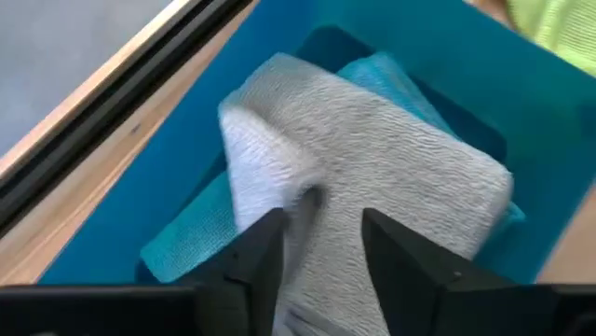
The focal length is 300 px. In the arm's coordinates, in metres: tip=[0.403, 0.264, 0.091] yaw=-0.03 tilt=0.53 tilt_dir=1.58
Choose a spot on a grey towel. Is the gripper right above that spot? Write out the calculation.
Grey towel: at (372, 159)
Where the gripper would land: (323, 224)
Gap right in the image ≈ 0.027 m
Gap up in the image ≈ 0.034 m
Image right, in the arm's axes = (cos(yaw), sin(yaw)) = (cos(-0.03), sin(-0.03)) = (1.000, -0.030)
Image up, in the arm's axes = (-sin(yaw), cos(yaw)) = (0.030, 1.000)
Move = gap right · image right + gap up · image up = 0.027 · (1.000, -0.030) + 0.034 · (0.030, 1.000) = (0.028, 0.033) m
New position = tip + move = (0.403, 0.264) + (0.028, 0.033) = (0.431, 0.297) m
Length of the move = √(0.028² + 0.033²) = 0.043 m
Lined up (within 0.02 m)? 0.043 ≥ 0.02, so no
